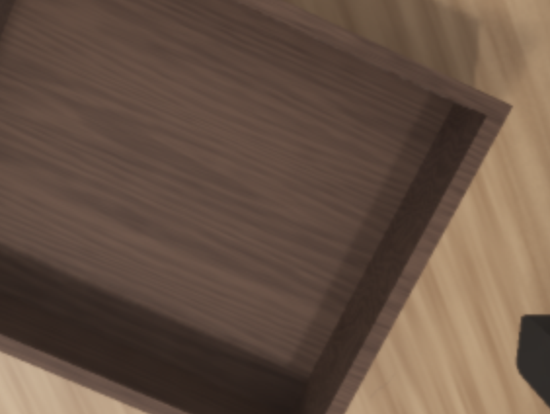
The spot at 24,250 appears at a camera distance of 26.9 cm.
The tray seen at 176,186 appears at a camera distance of 26.9 cm.
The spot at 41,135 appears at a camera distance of 26.0 cm.
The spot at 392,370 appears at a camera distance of 29.6 cm.
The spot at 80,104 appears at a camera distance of 25.9 cm.
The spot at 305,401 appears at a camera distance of 28.3 cm.
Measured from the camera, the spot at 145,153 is 26.5 cm away.
